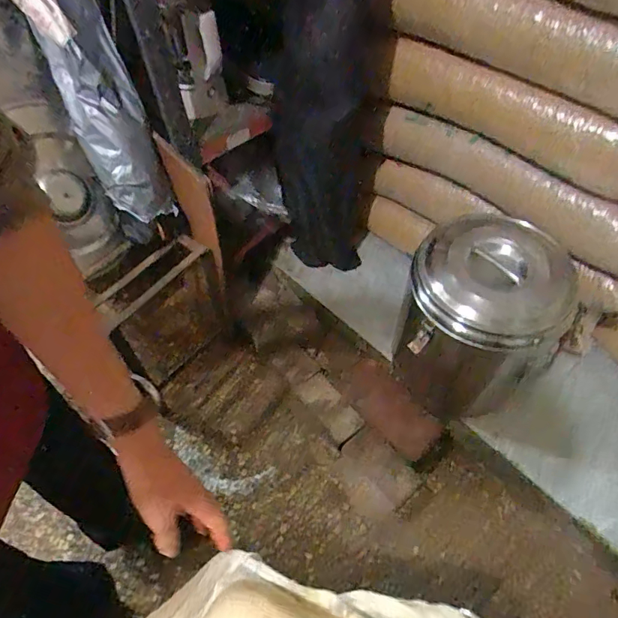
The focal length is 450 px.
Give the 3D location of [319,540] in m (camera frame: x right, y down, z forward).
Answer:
(0.026, 0.556, 1.091)

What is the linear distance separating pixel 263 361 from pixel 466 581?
74.9 cm

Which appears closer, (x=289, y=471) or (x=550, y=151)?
(x=550, y=151)

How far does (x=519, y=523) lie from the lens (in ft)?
3.615

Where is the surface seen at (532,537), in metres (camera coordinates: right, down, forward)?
(0.533, 0.545, 1.084)

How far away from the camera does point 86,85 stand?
89.2cm

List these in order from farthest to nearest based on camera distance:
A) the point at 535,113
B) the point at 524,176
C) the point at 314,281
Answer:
the point at 314,281, the point at 524,176, the point at 535,113

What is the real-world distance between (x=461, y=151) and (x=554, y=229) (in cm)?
30.4

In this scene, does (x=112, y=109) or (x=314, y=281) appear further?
(x=314, y=281)

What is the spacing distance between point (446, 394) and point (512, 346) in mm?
373

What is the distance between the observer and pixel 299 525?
43.78 inches

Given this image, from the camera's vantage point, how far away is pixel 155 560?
1.060m

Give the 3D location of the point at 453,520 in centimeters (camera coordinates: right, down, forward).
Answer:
(35.5, 52.1, 111.6)

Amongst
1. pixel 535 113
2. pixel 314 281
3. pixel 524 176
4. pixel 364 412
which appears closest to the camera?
pixel 535 113

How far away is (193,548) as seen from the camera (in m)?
1.058

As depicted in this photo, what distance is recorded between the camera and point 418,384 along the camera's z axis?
4.059 feet

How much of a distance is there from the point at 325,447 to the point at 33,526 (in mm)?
732

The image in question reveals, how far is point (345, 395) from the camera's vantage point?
4.175ft

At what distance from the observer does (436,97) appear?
117.6 centimetres

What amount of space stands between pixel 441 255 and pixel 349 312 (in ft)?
2.085

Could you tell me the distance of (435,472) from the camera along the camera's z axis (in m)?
1.166

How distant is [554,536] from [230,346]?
97.7cm

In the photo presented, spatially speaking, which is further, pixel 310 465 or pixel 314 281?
pixel 314 281
